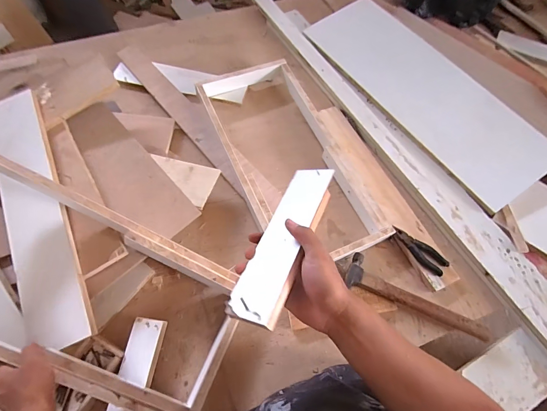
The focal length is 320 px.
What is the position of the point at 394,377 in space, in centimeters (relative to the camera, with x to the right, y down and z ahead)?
(13.7, 19.5, 36.0)

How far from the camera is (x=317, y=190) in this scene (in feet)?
1.493

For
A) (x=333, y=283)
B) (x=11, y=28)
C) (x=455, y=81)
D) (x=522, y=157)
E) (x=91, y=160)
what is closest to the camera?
(x=333, y=283)

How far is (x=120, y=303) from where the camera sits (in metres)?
0.675

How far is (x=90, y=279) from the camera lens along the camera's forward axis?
0.630 meters

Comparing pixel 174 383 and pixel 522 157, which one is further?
pixel 522 157

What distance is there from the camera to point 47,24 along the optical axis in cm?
192.7

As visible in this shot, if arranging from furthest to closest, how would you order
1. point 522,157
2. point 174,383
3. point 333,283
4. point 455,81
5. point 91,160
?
1. point 455,81
2. point 522,157
3. point 91,160
4. point 174,383
5. point 333,283

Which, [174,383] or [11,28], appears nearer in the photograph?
[174,383]

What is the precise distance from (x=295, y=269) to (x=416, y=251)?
0.437m

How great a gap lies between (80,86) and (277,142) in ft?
1.668

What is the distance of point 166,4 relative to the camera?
200.1 cm

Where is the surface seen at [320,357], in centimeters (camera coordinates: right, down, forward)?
(9.5, 30.9, 64.4)

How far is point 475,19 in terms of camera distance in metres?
1.089

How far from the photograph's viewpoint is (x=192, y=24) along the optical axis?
106.3 cm

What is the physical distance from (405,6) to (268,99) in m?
0.636

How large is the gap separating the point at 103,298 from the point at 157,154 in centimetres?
35.8

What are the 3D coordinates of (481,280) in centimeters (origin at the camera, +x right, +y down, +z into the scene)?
(46.8, 16.9, 71.3)

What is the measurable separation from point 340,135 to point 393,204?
235 mm

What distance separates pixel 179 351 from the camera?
0.644 meters

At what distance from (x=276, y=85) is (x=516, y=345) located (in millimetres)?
875

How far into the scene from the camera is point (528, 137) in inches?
31.54

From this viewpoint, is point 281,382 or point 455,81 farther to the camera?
point 455,81
